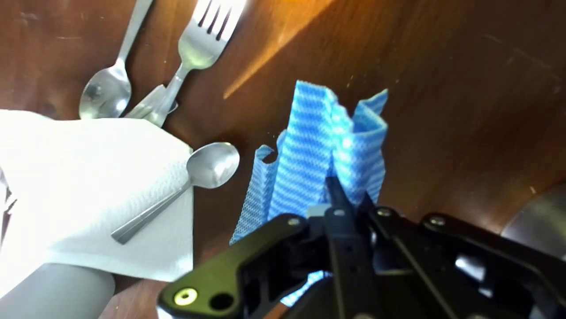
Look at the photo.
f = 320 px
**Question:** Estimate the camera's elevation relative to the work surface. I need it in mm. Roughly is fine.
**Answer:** The camera is at 227 millimetres.

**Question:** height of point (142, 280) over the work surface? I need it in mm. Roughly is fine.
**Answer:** It's 0 millimetres up.

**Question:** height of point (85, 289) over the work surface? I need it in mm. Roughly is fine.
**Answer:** Its height is 28 millimetres.

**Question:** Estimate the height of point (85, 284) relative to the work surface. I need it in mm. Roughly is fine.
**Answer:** Its height is 25 millimetres.

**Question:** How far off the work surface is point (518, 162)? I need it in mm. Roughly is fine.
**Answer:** Its height is 0 millimetres.

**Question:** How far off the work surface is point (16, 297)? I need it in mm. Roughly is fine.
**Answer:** It's 58 millimetres up.

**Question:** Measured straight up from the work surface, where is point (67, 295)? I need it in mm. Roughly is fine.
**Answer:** It's 42 millimetres up.

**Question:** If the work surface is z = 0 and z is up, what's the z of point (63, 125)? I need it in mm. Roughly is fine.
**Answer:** Its height is 17 millimetres.

